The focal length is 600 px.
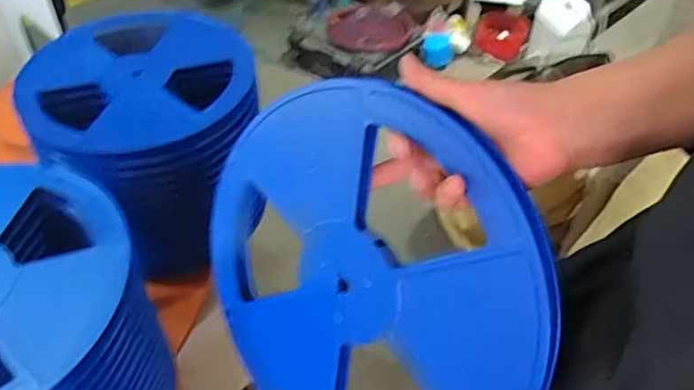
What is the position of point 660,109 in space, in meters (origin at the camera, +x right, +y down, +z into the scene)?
(0.187, -0.052, 0.390)

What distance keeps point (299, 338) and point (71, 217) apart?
29.1 centimetres

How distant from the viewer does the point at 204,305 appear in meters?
0.934

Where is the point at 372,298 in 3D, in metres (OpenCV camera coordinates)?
(0.018, 0.081, 0.471)

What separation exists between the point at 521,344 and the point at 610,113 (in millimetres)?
155

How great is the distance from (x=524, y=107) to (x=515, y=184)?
0.162ft

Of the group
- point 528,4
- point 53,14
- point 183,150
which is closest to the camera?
point 183,150

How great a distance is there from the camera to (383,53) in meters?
2.073

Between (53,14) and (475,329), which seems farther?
(53,14)

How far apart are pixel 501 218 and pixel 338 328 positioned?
175 mm

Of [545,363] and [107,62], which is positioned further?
[107,62]

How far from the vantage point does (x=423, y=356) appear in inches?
17.82

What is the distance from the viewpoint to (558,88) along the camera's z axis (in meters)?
0.403

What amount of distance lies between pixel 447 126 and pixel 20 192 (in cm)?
48.2

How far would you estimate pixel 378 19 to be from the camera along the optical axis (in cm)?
227.7

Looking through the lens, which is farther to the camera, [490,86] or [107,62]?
[107,62]

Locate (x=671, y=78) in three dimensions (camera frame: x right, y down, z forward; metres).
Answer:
(0.193, -0.070, 0.389)

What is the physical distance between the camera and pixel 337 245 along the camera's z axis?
1.608 ft

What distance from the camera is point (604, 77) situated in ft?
1.317

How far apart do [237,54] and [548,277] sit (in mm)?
581

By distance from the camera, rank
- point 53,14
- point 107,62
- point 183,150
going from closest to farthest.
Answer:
point 183,150
point 107,62
point 53,14

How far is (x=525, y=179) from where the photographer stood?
1.336 feet

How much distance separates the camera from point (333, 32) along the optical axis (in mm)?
2236
